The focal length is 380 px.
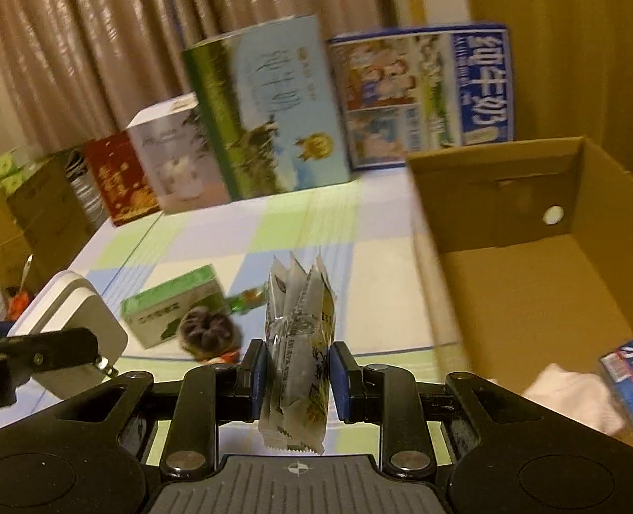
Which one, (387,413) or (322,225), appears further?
(322,225)

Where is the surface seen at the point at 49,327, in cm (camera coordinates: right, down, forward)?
(-13.5, 3.6, 15.8)

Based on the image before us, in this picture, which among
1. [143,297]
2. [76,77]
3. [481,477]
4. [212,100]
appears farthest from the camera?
[76,77]

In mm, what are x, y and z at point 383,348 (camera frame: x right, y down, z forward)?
(64, 87, 353)

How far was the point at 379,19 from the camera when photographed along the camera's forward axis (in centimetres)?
121.6

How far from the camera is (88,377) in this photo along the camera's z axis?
6.93 inches

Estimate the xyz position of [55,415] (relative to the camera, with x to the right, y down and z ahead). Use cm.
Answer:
(-5.3, 3.3, 6.0)

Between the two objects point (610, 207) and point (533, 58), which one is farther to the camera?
point (533, 58)

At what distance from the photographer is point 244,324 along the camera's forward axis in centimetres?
41.4

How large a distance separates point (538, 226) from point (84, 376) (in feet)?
1.514

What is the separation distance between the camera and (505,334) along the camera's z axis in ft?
1.071

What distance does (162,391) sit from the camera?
0.281 feet

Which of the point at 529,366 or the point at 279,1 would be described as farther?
the point at 279,1

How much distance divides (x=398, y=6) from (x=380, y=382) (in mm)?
1391

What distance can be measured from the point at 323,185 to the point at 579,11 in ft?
2.014

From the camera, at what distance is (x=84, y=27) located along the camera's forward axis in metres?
1.204

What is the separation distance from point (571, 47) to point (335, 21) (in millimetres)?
984

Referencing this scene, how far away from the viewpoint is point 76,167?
1310 mm

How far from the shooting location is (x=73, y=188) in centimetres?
129.7

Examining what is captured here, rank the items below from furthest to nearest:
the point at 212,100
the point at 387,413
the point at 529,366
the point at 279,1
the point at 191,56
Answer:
the point at 279,1 → the point at 212,100 → the point at 191,56 → the point at 529,366 → the point at 387,413

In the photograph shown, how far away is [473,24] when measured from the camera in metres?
0.462

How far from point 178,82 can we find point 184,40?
192mm

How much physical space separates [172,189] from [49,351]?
532 millimetres
